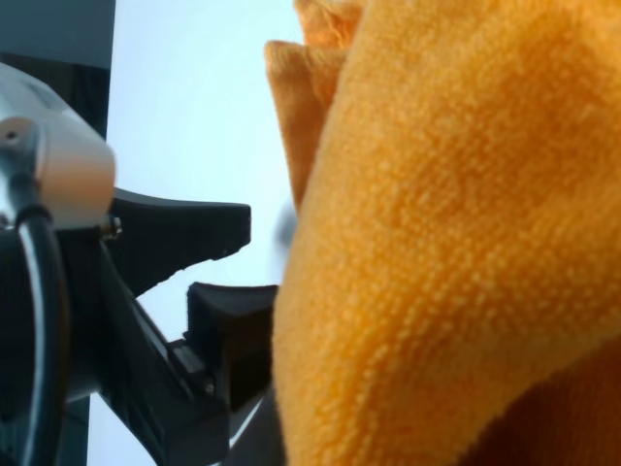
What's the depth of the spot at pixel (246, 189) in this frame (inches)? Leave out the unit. 10.5
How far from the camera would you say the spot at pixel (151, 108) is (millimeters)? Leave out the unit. 350
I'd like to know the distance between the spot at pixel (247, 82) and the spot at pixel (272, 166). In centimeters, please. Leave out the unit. 4.1
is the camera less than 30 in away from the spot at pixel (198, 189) yes
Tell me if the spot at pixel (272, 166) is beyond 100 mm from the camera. yes
